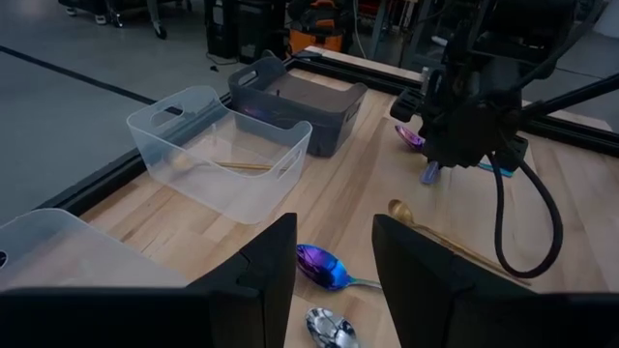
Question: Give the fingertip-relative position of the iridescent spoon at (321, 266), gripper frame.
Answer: Left 1mm; down 131mm; forward 161mm.

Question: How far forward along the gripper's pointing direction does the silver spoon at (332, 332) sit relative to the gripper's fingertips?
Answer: 108mm.

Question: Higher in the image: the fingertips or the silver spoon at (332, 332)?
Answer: The fingertips.

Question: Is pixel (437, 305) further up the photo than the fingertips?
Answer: No.

